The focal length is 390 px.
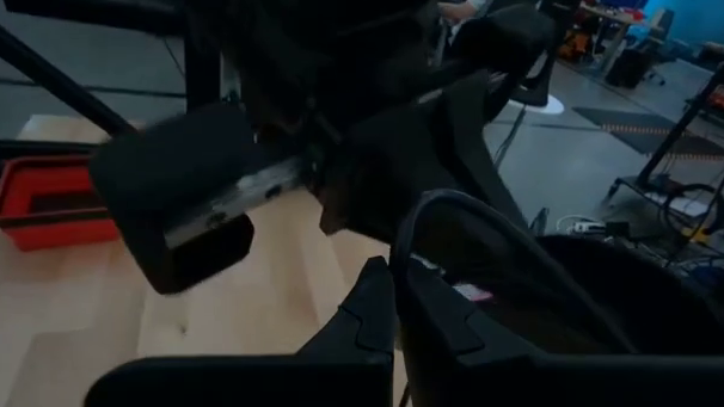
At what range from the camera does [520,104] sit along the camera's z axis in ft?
5.740

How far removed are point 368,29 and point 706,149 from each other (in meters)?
4.825

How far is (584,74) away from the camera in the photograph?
5.440 metres

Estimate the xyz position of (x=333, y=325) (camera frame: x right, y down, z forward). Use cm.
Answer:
(-0.5, 2.1, 6.6)

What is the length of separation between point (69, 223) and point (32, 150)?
0.611ft

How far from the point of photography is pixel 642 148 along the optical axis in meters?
3.665

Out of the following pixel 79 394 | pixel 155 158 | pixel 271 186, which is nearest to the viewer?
pixel 155 158

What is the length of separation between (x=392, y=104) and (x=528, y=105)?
181.8cm

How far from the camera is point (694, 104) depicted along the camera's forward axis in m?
2.543

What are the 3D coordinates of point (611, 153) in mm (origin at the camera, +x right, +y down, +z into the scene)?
(2202, -443, 3414)

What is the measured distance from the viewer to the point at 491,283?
0.128m

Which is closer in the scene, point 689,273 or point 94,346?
point 94,346

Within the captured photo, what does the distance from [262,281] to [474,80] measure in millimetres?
374

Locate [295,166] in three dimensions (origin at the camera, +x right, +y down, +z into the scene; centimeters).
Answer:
(-2.2, -1.2, 12.8)

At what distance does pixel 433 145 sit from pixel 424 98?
0.055 ft

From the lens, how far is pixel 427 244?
137 mm

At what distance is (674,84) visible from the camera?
5083 mm

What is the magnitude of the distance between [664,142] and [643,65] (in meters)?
3.218

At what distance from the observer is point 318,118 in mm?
123

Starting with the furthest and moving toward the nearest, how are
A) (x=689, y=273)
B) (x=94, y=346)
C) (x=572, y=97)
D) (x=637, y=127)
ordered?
(x=572, y=97), (x=637, y=127), (x=689, y=273), (x=94, y=346)

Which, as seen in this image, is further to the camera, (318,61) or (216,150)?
(318,61)

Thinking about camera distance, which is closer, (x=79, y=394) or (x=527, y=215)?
(x=79, y=394)

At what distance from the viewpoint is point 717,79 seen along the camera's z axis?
7.723 feet
